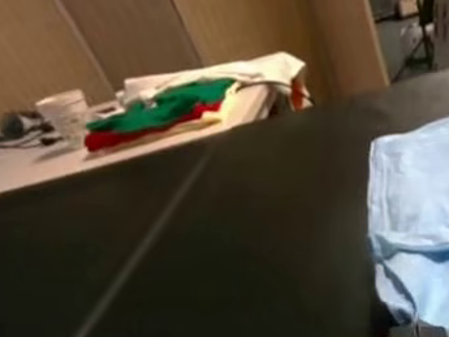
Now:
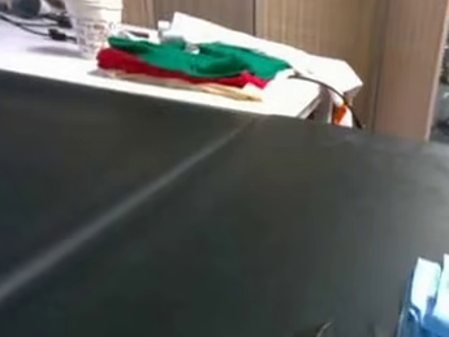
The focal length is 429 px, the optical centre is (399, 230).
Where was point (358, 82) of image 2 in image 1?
[301, 64]
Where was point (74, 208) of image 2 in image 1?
[121, 251]
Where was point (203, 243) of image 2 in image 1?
[210, 236]
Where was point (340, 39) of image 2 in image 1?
[273, 32]
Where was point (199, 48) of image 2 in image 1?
[155, 101]
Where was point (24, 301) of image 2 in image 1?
[119, 308]
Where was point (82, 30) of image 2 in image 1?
[64, 128]
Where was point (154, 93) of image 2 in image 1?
[138, 152]
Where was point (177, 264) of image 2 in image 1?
[198, 255]
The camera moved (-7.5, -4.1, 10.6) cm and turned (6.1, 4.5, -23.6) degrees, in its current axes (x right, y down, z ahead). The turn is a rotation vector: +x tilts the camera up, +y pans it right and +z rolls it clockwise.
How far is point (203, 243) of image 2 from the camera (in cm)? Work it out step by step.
Same point in image 1: (210, 236)
Lens distortion: small
Corrected for the turn = (210, 236) rotated by (-6.1, -4.5, 23.6) degrees = (174, 195)
Shift in y = 195 − 243 = -48 px
Pixels from centre = 195 − 230 = -35 px
Depth = (focal length × move down − pixels from centre × move ahead) / shift = (429 × (-4.1) − (-35) × 10.6) / (-48) = (-1758.9 − (-371)) / (-48) = -1387.9 / (-48) = 28.9 cm
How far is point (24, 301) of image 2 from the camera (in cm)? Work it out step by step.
Same point in image 1: (119, 308)
Lens distortion: too large to triangulate
Depth ≈ 22.2 cm
